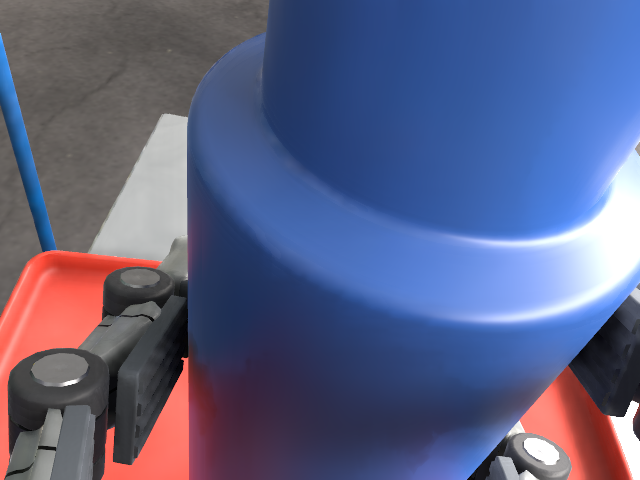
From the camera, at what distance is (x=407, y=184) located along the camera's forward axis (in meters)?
0.07

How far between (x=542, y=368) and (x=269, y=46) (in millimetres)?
58

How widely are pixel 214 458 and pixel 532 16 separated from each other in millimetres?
109

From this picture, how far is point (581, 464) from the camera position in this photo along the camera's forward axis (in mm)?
317

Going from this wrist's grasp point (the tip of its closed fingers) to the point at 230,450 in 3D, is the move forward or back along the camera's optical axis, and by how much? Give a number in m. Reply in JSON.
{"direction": "back", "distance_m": 0.031}

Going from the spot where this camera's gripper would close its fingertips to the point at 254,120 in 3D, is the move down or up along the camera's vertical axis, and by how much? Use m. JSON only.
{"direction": "up", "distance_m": 0.039}

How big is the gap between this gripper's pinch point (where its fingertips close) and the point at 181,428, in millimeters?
187

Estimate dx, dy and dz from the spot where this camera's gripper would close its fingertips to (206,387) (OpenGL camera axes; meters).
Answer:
(-0.030, -0.006, 0.035)

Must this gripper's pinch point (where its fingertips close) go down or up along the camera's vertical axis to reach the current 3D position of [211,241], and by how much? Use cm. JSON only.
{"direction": "up", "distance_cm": 2.2}

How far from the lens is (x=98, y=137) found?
1849mm

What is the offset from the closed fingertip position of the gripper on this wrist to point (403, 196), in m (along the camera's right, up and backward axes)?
(0.002, 0.027, 0.077)

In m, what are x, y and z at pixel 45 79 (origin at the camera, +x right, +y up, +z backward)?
(-0.966, 0.565, -2.024)

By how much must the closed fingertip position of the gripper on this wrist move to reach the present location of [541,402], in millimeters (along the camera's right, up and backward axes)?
(123, -74, -195)

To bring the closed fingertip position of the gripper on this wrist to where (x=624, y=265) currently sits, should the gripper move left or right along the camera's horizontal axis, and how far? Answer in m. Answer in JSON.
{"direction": "right", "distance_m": 0.033}

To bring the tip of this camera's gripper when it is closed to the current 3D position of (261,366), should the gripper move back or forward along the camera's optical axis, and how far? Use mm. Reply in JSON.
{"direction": "back", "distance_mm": 58}

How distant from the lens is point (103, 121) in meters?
1.91

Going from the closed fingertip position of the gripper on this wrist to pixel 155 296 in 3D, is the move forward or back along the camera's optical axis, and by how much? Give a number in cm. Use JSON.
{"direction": "back", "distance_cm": 2.4}

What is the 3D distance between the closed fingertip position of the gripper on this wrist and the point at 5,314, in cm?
24.2

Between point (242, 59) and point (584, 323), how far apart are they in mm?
66

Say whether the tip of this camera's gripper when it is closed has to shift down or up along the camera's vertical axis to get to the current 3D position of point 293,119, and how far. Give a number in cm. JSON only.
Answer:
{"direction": "up", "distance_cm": 3.7}
